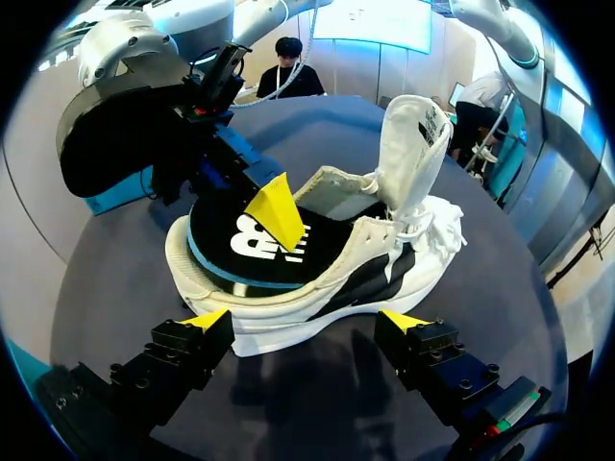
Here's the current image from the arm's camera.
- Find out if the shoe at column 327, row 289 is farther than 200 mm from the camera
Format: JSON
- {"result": false}
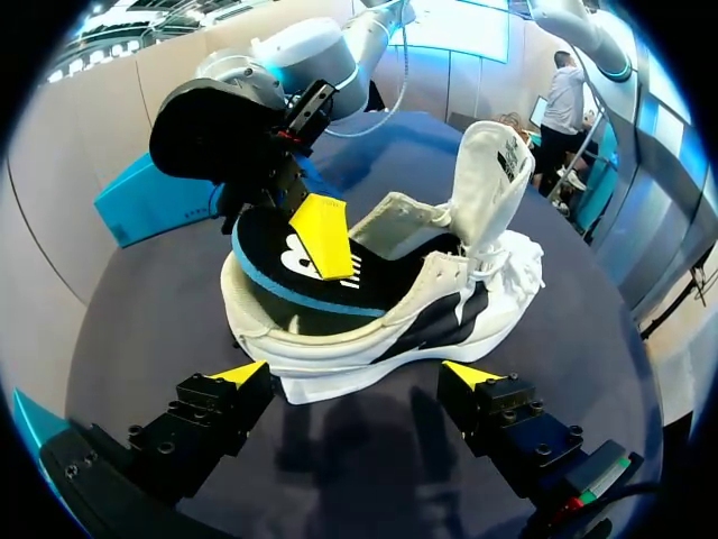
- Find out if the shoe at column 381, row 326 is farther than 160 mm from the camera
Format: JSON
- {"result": false}
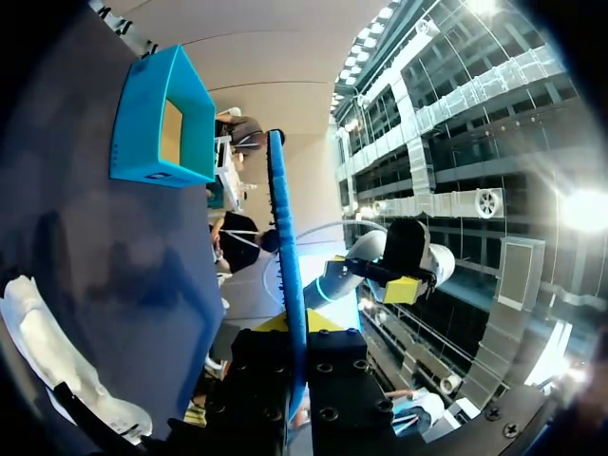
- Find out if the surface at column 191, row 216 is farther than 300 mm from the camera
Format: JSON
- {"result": true}
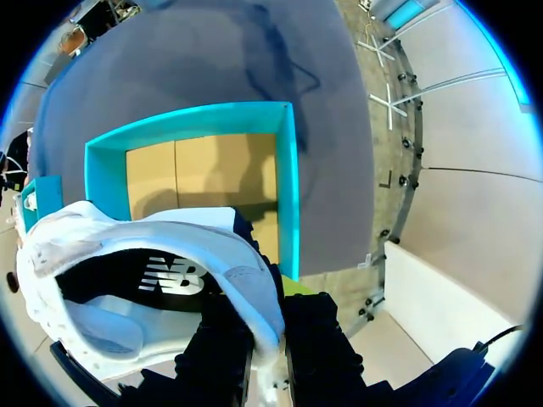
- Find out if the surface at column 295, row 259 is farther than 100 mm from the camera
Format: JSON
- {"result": true}
